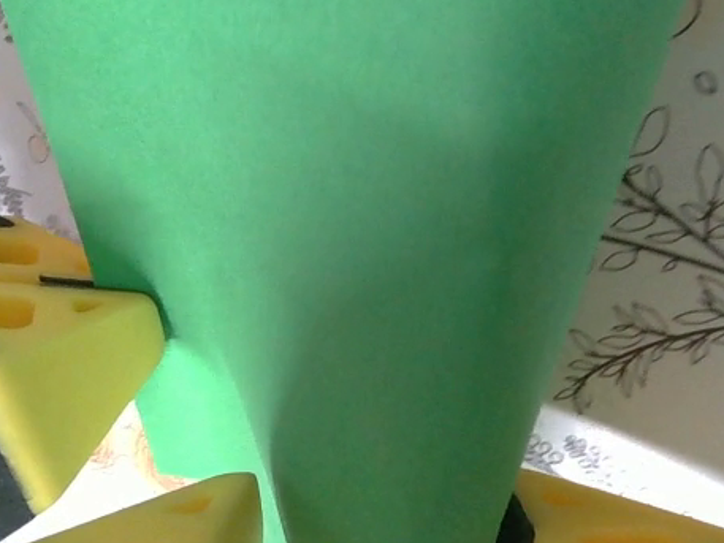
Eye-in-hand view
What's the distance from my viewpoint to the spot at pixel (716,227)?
86 millimetres.

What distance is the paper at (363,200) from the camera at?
79 millimetres.

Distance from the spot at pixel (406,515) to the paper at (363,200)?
42 millimetres.

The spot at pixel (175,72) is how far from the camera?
89 millimetres.

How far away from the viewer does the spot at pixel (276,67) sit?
80 millimetres.

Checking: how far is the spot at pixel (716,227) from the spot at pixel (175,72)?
80 millimetres.

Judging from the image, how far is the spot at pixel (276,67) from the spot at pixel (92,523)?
61 millimetres.

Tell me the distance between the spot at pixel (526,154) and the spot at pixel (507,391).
30 millimetres.

